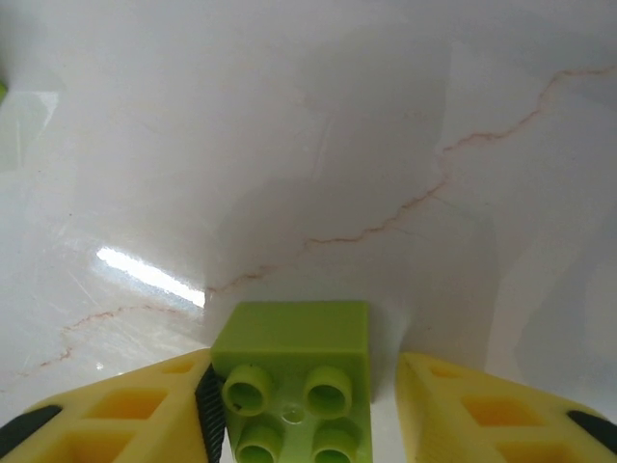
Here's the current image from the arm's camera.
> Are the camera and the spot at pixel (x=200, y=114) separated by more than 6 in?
no
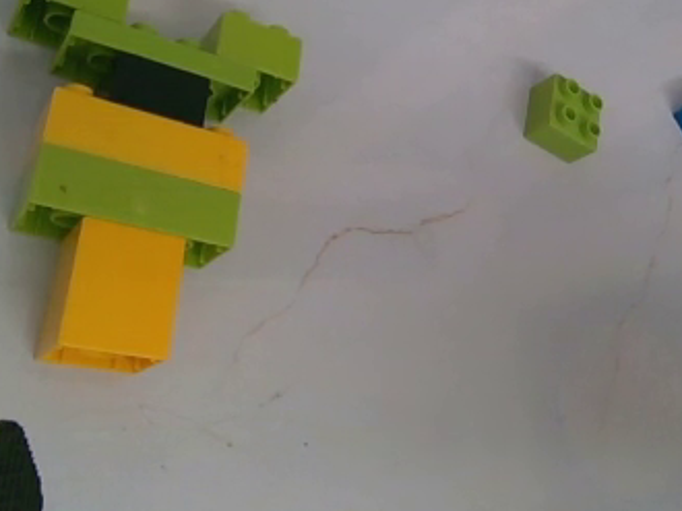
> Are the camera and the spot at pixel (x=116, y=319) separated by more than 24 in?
no
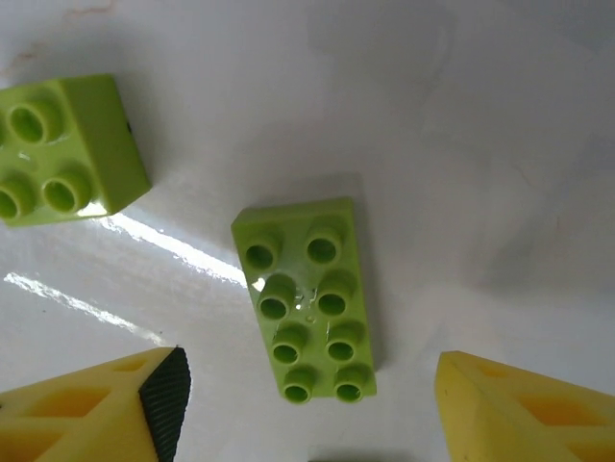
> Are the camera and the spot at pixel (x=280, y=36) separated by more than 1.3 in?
yes
